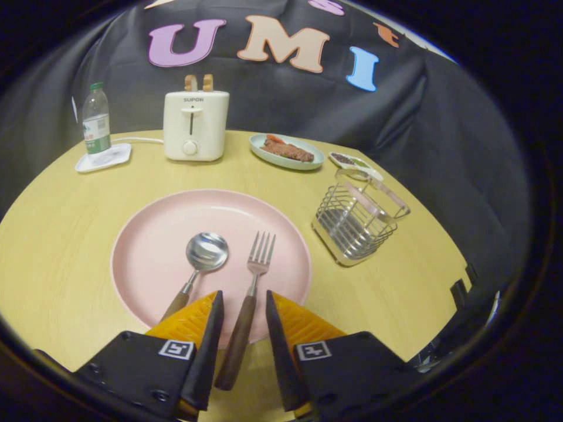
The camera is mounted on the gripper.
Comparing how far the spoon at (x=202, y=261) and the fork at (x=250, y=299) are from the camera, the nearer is the fork.
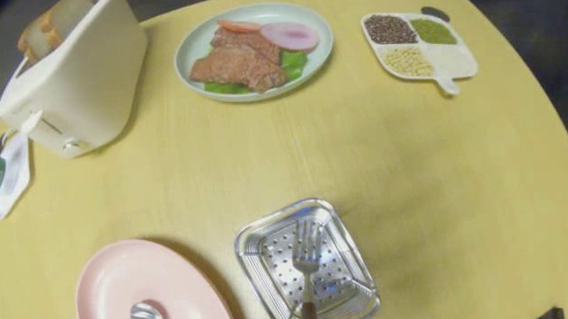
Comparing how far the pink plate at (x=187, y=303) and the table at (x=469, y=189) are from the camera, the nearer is the pink plate.
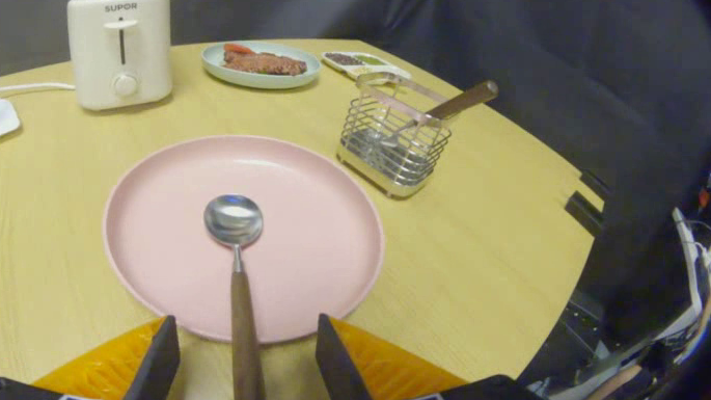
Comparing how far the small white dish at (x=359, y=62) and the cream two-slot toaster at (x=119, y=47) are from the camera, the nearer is the cream two-slot toaster.
